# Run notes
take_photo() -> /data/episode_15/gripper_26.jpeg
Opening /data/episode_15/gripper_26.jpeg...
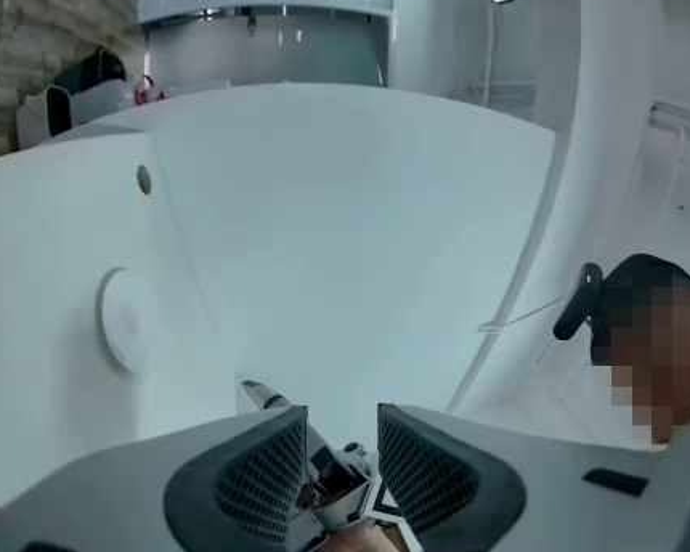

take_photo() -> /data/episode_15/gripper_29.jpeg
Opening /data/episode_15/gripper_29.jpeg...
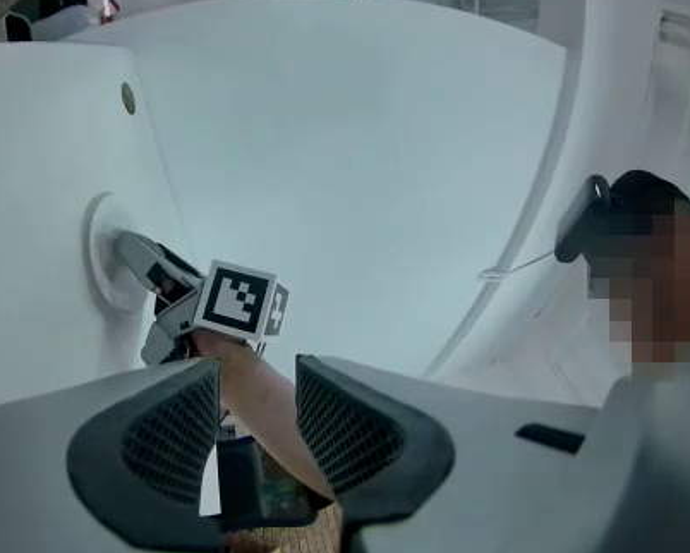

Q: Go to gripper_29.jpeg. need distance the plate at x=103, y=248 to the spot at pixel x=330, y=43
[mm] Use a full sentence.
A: The estimated distance from the spot at pixel x=330, y=43 to the plate at x=103, y=248 is 582 mm.
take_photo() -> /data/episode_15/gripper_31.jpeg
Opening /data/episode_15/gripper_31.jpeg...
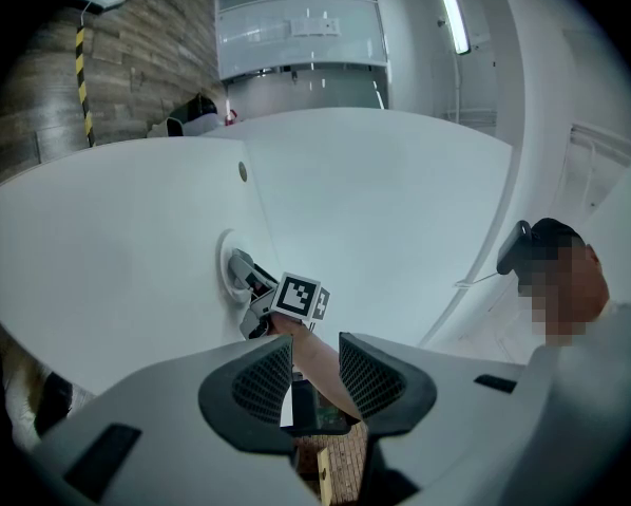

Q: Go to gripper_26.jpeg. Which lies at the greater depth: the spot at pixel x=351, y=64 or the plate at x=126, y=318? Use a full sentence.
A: Between the spot at pixel x=351, y=64 and the plate at x=126, y=318, the greater distance from the camera belongs to the spot at pixel x=351, y=64.
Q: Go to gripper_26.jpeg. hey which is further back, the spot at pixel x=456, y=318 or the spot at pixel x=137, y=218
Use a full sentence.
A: In terms of distance to the camera, between the spot at pixel x=456, y=318 and the spot at pixel x=137, y=218 the larger belongs to the spot at pixel x=456, y=318.
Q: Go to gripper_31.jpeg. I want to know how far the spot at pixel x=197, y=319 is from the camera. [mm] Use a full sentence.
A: The camera's distance to the spot at pixel x=197, y=319 comes out to 193 mm.
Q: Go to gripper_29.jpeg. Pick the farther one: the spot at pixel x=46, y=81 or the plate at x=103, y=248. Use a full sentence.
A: Of the spot at pixel x=46, y=81 and the plate at x=103, y=248, the one farther from the camera is the plate at x=103, y=248.
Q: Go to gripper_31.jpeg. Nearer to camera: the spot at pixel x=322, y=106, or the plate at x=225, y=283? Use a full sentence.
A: Out of the spot at pixel x=322, y=106 and the plate at x=225, y=283, closest to the camera is the plate at x=225, y=283.
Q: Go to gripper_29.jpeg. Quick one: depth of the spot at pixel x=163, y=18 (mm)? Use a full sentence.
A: The z-distance from the camera to the spot at pixel x=163, y=18 is 251 mm.
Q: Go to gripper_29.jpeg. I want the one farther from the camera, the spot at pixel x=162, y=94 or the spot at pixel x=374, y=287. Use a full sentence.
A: Looking at the spot at pixel x=162, y=94 and the spot at pixel x=374, y=287, the one further back is the spot at pixel x=374, y=287.
